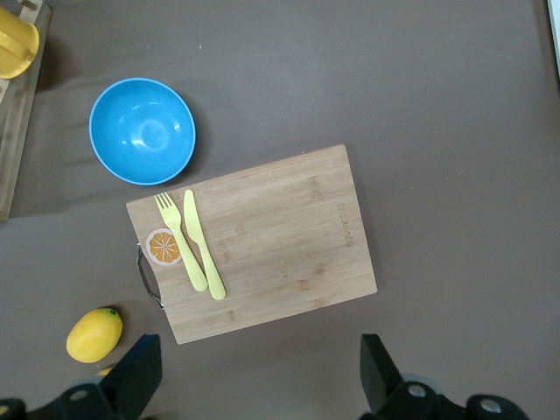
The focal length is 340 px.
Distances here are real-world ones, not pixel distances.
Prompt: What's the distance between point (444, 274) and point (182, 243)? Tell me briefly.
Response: About 0.414 metres.

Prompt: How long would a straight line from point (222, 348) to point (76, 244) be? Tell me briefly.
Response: roughly 0.279 metres

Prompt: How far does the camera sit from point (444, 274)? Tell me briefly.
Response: Roughly 0.544 metres from the viewpoint.

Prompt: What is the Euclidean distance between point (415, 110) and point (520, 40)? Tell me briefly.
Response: About 0.176 metres, straight-line.

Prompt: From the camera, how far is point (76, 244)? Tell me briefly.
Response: About 0.509 metres.

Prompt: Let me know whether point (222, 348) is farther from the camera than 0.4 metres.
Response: yes

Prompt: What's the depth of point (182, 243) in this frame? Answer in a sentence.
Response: I'd say 0.497 metres.

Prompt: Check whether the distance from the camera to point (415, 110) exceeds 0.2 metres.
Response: yes

